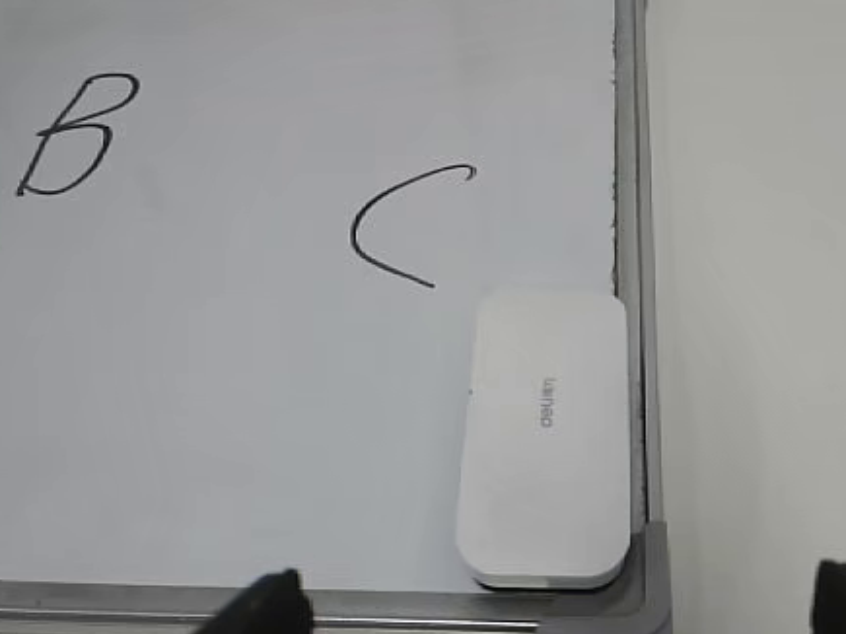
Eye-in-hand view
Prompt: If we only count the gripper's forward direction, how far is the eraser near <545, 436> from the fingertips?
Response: 0.221 meters

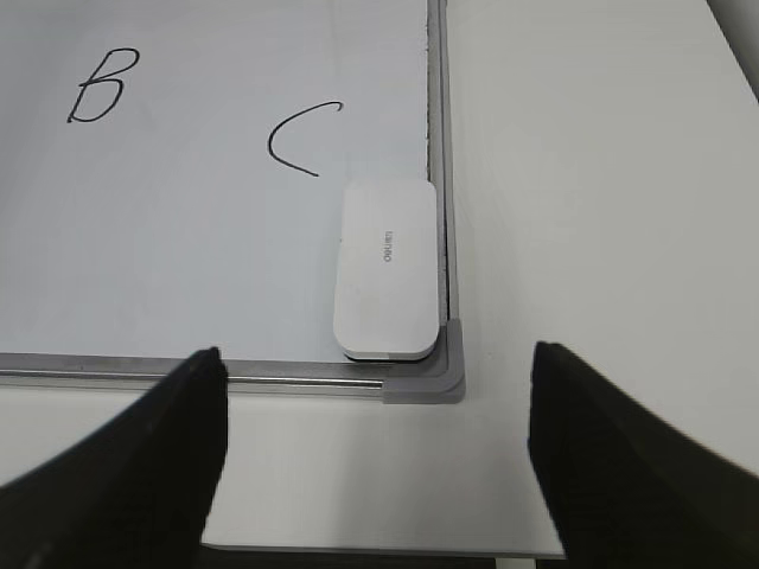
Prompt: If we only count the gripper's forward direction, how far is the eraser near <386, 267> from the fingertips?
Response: 0.220 meters

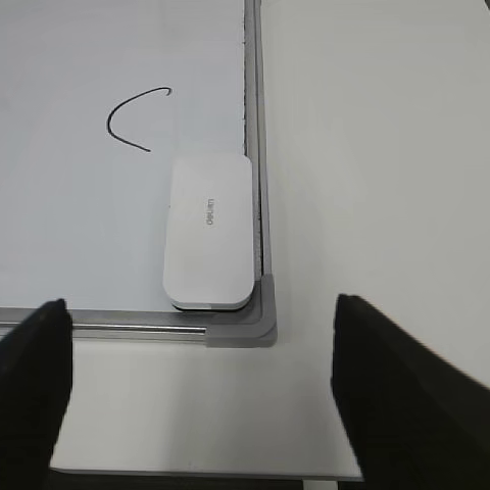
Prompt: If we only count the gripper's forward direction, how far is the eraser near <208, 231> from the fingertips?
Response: 0.219 meters

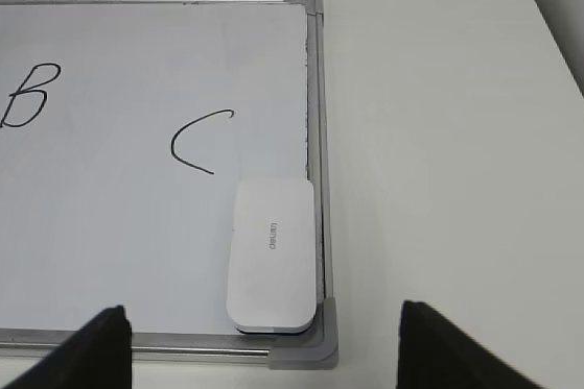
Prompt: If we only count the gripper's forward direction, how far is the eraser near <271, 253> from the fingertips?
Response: 0.226 meters

